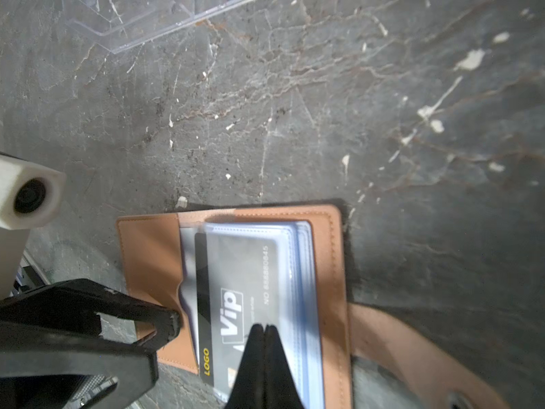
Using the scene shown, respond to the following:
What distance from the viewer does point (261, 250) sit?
11.3 centimetres

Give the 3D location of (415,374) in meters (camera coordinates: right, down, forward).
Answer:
(0.055, 0.061, 0.090)

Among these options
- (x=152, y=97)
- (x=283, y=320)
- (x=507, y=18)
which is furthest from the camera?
(x=152, y=97)

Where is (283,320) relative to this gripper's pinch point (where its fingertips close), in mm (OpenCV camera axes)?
(9, 1, 14)

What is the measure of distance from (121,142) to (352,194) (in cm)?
18.8

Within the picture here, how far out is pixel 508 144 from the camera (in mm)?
74

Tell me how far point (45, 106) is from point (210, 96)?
28.2 cm

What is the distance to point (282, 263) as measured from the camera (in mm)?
107

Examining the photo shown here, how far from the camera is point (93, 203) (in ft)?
0.738

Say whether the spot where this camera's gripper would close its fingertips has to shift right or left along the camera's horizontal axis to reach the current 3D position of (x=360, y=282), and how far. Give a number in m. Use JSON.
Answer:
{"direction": "right", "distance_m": 0.042}

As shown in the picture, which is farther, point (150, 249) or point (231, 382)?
point (150, 249)

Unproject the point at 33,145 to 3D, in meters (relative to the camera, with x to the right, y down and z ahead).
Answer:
(-0.330, -0.077, 0.305)

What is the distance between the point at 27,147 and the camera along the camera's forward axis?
31.9 centimetres

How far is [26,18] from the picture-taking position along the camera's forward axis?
277 millimetres

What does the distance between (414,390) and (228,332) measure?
88mm

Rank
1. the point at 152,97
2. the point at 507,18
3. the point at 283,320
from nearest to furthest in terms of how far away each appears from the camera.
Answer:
the point at 507,18
the point at 283,320
the point at 152,97

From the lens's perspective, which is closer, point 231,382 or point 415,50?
point 415,50

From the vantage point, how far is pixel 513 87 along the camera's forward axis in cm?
7.2

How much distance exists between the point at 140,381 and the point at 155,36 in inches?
7.49

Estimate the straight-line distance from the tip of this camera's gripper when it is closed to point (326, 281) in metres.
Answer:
0.034

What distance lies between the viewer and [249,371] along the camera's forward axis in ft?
0.223

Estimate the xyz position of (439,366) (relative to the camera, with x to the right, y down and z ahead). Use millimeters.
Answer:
(62, 56, 87)

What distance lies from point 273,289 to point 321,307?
2.3 centimetres

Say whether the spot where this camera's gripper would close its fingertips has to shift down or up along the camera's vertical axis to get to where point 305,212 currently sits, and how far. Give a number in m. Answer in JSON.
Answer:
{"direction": "up", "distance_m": 0.047}

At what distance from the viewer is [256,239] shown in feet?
0.372

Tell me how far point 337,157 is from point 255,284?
69 mm

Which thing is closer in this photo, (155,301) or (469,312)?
(469,312)
